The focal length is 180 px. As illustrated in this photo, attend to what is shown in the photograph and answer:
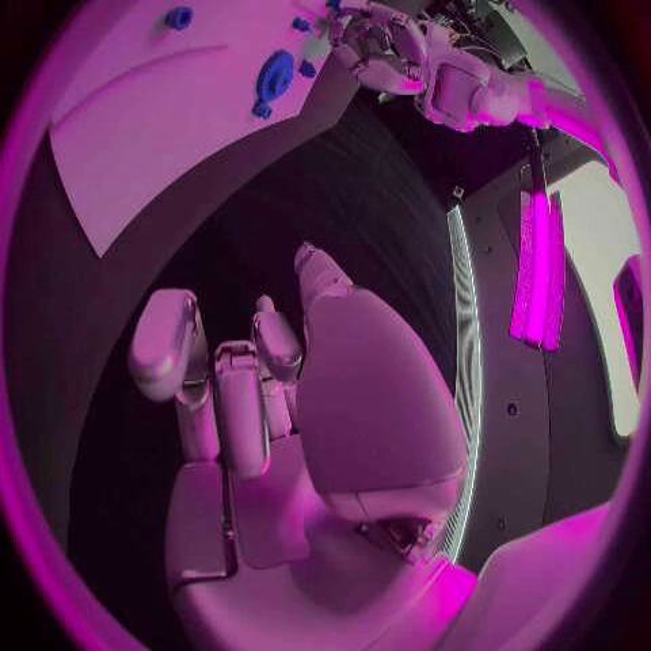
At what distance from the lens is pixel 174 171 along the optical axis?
0.132m

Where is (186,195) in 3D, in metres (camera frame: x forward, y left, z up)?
(0.180, 0.176, 0.136)

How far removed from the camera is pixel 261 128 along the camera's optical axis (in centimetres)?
22.6

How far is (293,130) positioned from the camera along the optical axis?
1.126ft

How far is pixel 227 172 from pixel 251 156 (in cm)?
6.5

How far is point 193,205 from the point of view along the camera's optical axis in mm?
209

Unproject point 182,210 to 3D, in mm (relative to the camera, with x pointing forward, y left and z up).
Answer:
(191, 190, 126)

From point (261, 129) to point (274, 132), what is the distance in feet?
0.201

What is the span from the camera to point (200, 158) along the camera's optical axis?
0.157 m

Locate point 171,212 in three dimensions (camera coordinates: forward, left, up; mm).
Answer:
(170, 189, 114)

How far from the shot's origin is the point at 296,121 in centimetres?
31.5

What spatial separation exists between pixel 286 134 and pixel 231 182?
177 millimetres

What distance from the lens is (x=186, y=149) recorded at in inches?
5.05

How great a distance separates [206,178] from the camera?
198mm

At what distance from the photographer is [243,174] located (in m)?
0.292
